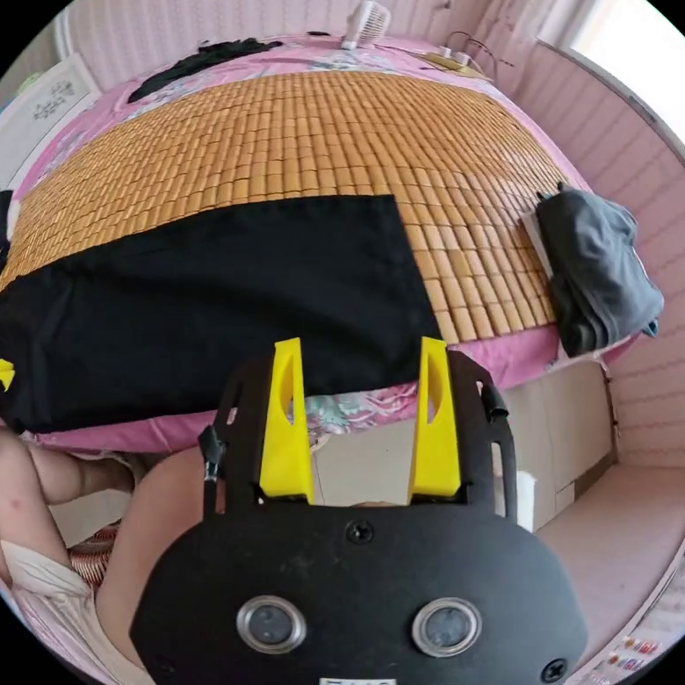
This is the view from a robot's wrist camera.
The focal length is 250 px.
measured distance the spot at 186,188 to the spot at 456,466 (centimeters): 49.3
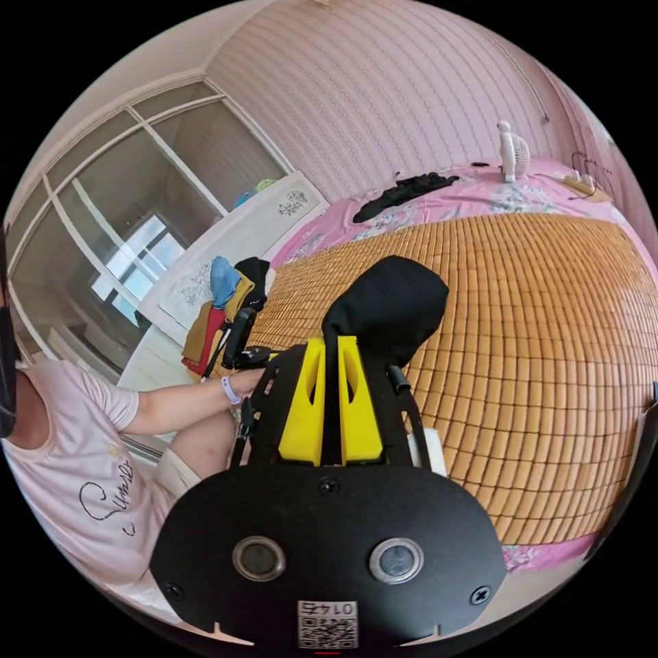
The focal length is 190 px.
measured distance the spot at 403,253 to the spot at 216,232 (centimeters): 143.4
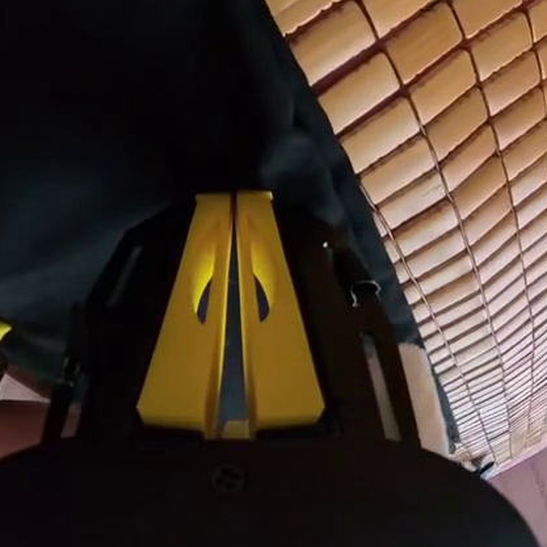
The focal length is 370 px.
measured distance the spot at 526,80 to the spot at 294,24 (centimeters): 16.1
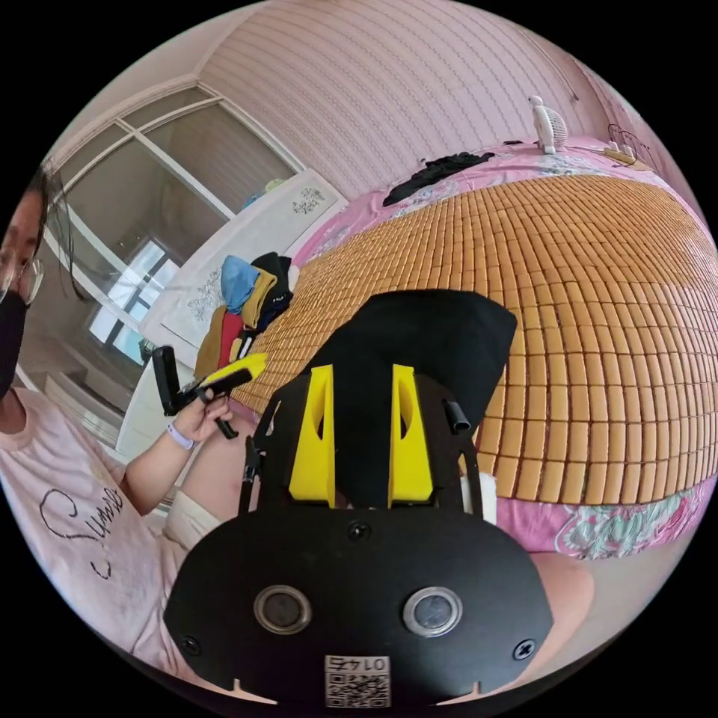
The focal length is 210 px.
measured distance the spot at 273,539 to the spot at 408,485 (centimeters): 4.3
